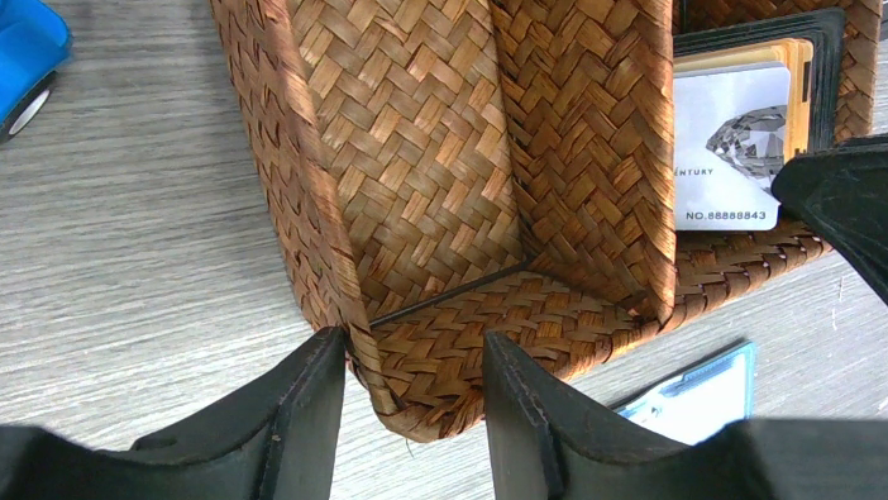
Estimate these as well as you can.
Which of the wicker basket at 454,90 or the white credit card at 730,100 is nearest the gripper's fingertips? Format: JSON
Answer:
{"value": "wicker basket"}
